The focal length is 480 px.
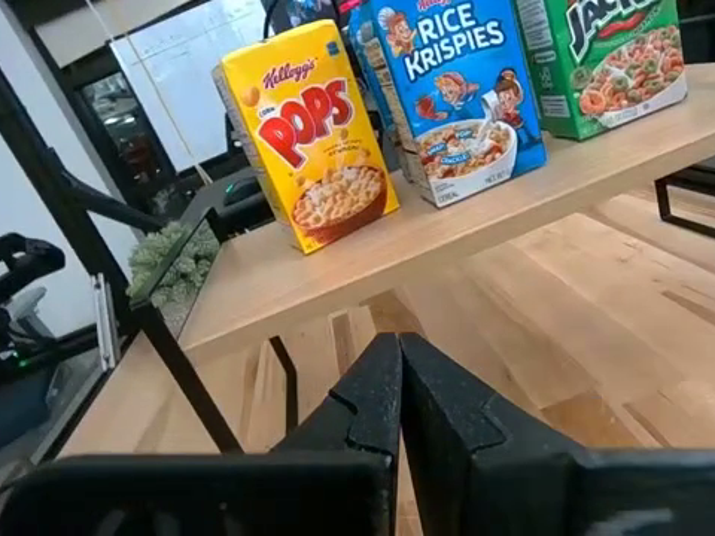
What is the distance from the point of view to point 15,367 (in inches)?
31.01

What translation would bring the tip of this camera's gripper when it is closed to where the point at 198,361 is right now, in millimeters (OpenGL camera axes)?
(-89, -28, -130)

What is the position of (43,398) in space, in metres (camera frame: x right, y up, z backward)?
(-1.061, -0.441, -1.609)

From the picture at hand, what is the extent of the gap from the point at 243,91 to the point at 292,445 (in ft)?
0.823

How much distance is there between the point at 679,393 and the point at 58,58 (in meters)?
4.189

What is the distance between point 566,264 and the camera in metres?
0.474

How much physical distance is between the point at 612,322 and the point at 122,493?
39.8 cm

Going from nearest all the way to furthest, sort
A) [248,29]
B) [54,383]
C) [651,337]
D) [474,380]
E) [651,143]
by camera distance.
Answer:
[474,380]
[651,143]
[651,337]
[54,383]
[248,29]

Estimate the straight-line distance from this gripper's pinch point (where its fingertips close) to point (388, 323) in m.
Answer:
0.391

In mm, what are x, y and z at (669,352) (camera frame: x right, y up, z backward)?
(209, -56, -321)

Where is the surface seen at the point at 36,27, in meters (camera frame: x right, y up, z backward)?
(-2.257, 1.690, -3.345)

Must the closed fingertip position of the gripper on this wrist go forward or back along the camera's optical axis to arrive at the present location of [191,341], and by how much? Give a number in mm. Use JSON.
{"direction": "forward", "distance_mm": 135}

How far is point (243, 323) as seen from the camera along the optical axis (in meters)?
0.243

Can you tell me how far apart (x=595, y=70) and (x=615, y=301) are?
19.2 cm

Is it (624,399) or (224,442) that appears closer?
(224,442)

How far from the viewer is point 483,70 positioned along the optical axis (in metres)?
0.264

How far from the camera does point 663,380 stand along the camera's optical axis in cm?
30.1

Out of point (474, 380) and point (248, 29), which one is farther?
point (248, 29)

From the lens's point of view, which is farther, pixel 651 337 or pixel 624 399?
pixel 651 337

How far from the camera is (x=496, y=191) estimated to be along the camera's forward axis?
279 mm

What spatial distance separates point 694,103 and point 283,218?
25.8 centimetres

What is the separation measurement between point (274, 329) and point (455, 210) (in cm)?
12.1

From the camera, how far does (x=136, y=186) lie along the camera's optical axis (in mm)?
3625

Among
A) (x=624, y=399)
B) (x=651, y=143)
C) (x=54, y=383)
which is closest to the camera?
(x=651, y=143)

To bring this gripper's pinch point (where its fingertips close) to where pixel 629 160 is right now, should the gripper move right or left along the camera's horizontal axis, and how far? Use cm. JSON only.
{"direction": "right", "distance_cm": 13.0}

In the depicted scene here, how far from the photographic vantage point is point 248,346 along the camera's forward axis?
0.242 m

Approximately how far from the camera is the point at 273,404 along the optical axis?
0.442m
